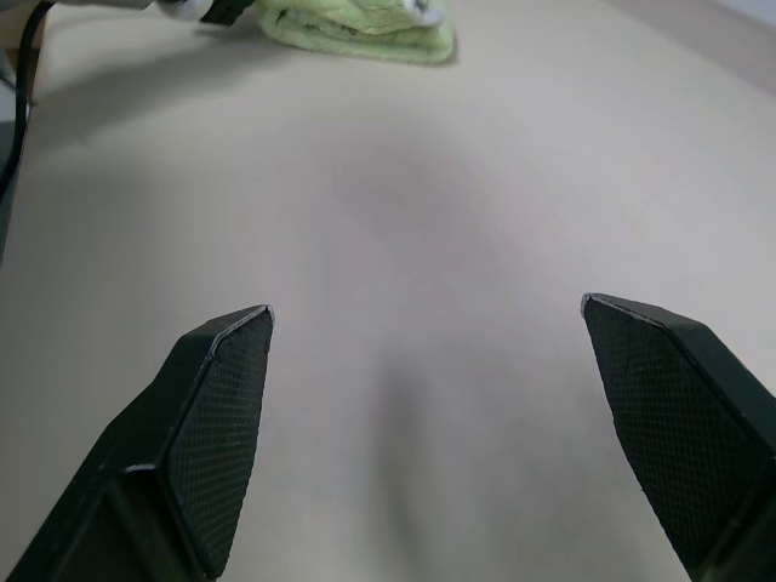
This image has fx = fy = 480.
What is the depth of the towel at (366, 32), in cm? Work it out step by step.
Real size: about 13.3 cm
Endpoints: (264, 32), (452, 32)
Size in the image = 452 - 264 = 188 px
Depth = focal length * real size / size in the image = 480 * 13.3 / 188 = 34.0 cm
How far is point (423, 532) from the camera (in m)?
0.136
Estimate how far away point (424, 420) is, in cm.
15.7
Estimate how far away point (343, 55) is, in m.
0.331
